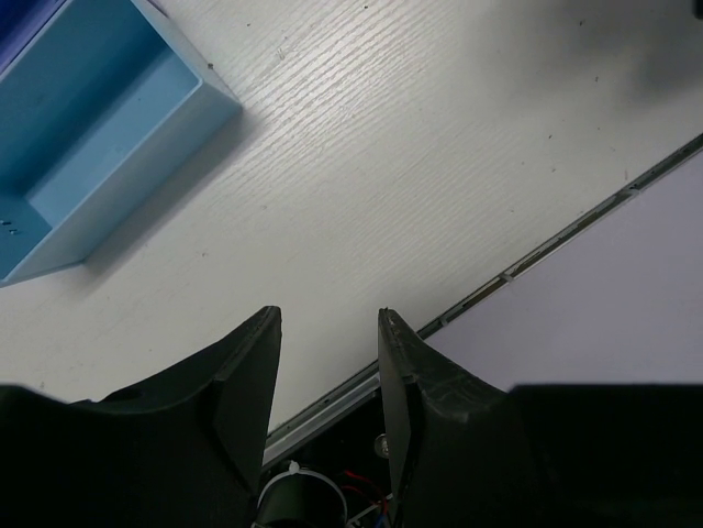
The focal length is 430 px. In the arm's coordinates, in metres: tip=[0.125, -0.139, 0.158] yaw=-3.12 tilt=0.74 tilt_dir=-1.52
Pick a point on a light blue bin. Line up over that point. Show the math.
Light blue bin: pixel (111, 99)
Going straight down, the gripper lands at: (342, 260)
Offset right in the picture: about -0.153 m
Offset up in the picture: about 0.107 m
Picture right, in the arm's axes = (cos(yaw), sin(yaw)) = (cos(-3.12), sin(-3.12)) = (-1.000, -0.022)
Picture up, in the arm's axes = (-sin(yaw), cos(yaw)) = (0.022, -1.000)
Move = offset right * picture right + offset up * picture up = -0.153 * (-1.000, -0.022) + 0.107 * (0.022, -1.000) = (0.155, -0.104) m
Target = tip + move = (0.125, -0.139) + (0.155, -0.104) = (0.280, -0.243) m
Distance to move = sqrt(0.155^2 + (-0.104)^2) = 0.187 m
Lined up already (within 0.02 m)? 0.187 >= 0.02, so no
